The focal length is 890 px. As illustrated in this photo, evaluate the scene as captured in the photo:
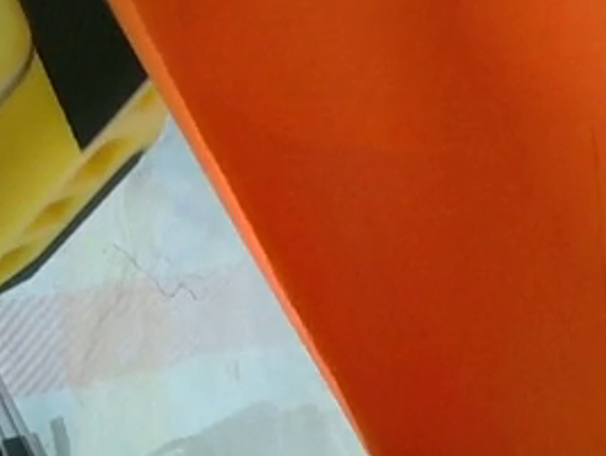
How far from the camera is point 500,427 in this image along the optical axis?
3.67 inches

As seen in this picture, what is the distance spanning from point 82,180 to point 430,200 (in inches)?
2.02

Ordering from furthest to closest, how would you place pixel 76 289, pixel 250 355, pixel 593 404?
pixel 76 289
pixel 250 355
pixel 593 404

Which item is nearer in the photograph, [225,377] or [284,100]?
[284,100]

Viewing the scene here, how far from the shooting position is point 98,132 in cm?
10.9

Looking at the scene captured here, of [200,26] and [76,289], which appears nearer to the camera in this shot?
[200,26]

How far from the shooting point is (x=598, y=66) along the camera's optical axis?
88 millimetres

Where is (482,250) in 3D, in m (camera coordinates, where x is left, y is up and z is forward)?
(-0.019, -0.002, 0.093)

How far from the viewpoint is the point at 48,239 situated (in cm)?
13.6

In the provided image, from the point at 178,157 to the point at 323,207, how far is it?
5.39 inches

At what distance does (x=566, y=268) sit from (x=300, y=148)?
0.100 feet

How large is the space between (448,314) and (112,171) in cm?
5.8

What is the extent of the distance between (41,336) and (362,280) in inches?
14.54

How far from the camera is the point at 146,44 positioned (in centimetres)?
9.4

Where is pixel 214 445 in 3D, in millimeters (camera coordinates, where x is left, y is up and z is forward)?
(22, -55, 230)

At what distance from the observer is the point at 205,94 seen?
3.72 inches

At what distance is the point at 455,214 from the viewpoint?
3.66 inches

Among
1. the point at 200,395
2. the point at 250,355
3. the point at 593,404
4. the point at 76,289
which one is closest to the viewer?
the point at 593,404

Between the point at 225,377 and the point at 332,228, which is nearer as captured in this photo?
the point at 332,228

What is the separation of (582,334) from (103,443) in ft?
0.929

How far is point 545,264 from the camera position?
0.301 ft

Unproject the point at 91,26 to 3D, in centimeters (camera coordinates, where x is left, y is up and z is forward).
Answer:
(2.4, 2.4, 10.5)

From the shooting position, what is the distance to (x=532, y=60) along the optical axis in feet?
0.295
